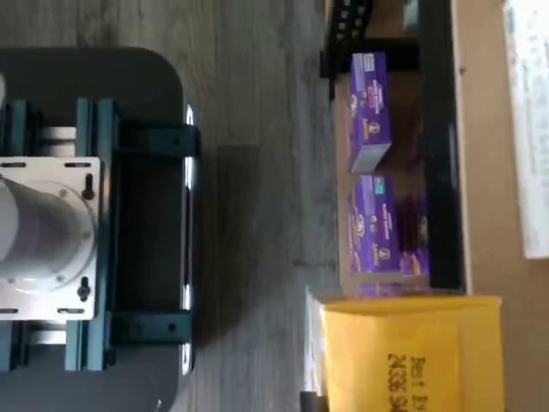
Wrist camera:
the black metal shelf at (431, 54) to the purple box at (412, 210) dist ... 533 mm
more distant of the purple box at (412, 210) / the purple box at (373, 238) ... the purple box at (412, 210)
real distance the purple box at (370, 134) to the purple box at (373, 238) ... 151 mm
